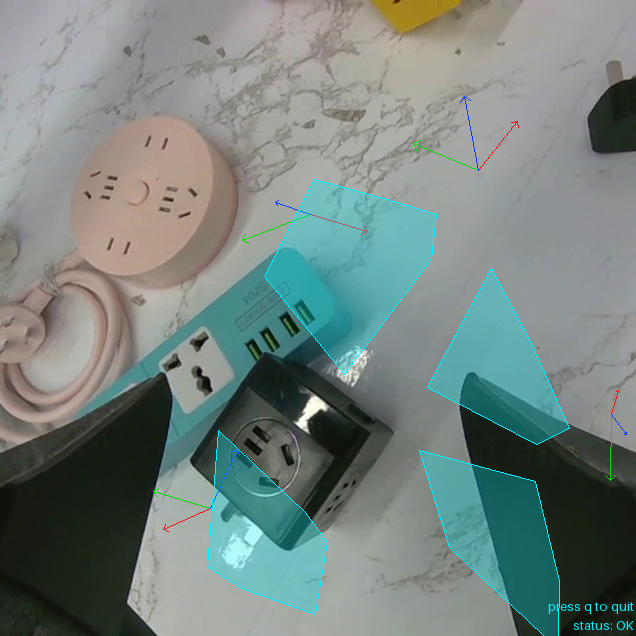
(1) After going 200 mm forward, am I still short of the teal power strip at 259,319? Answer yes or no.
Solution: No
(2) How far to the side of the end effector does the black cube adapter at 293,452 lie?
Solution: 9 mm left
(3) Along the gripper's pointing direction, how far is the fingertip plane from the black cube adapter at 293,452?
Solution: 14 mm
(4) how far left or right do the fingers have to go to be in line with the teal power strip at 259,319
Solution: 28 mm left
